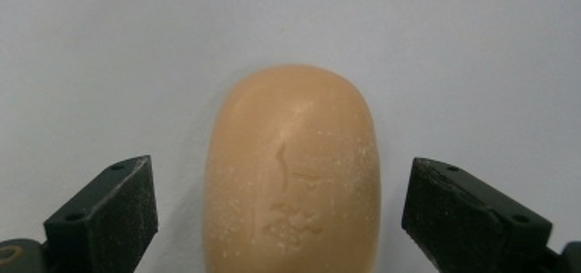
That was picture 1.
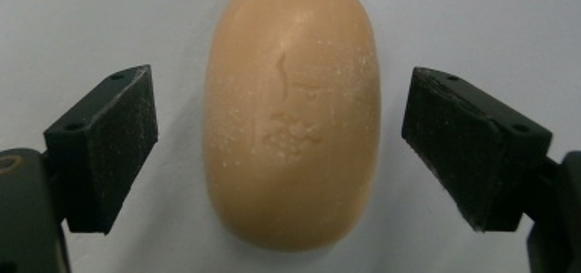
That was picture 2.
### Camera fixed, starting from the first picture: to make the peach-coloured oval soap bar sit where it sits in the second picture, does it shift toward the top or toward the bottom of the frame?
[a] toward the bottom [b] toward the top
[b]

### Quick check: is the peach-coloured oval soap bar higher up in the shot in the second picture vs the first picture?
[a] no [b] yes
[b]

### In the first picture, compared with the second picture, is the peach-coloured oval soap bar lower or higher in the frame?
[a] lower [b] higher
[a]

